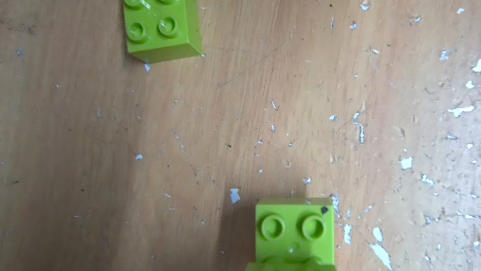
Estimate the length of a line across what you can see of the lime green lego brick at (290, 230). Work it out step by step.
Real size ≈ 2.8 cm
Opposite edges: (255, 230), (334, 231)
Apparent size = √((334 − 255)² + (231 − 230)²) = 79 px
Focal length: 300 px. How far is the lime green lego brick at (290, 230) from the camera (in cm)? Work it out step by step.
Distance from the camera = focal length × real size ÷ apparent size = 300 × 2.8 ÷ 79 = 10.6 cm
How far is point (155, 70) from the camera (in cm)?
16.5
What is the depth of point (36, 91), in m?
0.169
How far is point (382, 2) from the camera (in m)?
0.159
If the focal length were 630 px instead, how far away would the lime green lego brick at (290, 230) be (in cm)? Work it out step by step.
Distance from the camera = focal length × real size ÷ apparent size = 630 × 2.8 ÷ 79 = 22.3 cm
